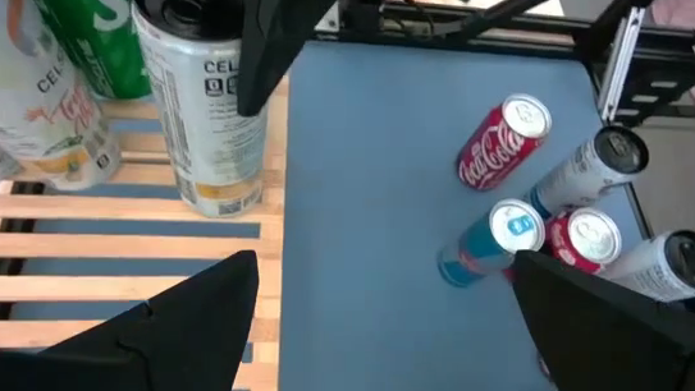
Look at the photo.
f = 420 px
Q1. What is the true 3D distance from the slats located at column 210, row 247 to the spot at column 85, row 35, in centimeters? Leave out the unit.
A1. 15.2

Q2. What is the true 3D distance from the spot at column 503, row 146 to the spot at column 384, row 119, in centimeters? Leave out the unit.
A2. 16.7

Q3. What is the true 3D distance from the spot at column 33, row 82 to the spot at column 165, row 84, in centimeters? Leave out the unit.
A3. 6.6

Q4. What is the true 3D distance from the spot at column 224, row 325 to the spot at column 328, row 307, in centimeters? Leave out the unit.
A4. 36.6

